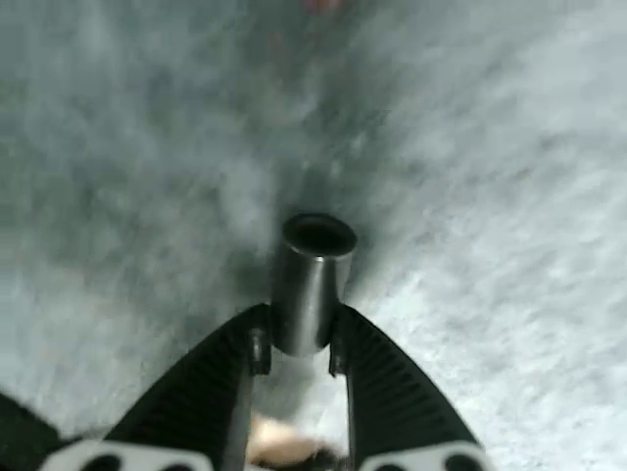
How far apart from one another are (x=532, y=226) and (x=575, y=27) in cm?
4.3

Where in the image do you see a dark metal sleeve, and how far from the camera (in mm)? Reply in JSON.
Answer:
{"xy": [313, 275], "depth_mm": 98}

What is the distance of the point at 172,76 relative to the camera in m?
0.094

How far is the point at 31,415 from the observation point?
0.512 ft

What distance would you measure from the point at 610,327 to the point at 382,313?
0.201ft

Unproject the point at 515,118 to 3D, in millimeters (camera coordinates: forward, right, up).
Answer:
(94, 40, 25)

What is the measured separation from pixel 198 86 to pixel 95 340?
0.288ft

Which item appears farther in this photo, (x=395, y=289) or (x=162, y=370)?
(x=162, y=370)

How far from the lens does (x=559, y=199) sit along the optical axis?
10.2cm

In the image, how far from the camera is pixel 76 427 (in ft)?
0.516

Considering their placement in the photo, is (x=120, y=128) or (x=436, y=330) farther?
(x=436, y=330)

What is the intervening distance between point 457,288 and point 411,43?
0.062 meters

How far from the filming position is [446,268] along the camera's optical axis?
0.114m

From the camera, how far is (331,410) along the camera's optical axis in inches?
5.60

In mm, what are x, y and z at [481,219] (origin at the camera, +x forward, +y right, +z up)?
(107, 38, 4)

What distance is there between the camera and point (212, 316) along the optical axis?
0.129 metres

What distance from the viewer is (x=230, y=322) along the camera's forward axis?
0.109 meters

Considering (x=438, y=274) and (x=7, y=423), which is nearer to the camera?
(x=438, y=274)
